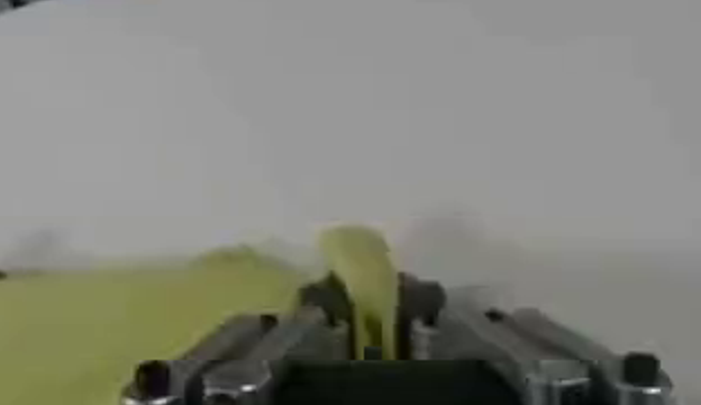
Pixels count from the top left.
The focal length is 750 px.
Please tell me the depth of point (526, 100) as seen from the camera.
290 millimetres
What's the depth of point (277, 55) in this frame?
367 millimetres
the depth at point (23, 145)?
382 millimetres
How far is point (160, 118) from me, looking through this camera?
361 millimetres
Guess how far point (405, 230) is from the lens.
262 millimetres
I need the depth offset of point (79, 124) relative to point (392, 217), please.
111 millimetres
Determine the distance from point (160, 118) to point (79, 124).
49 millimetres
Estimate how far point (277, 55) lies from point (405, 230) in the physical scene.
145 millimetres
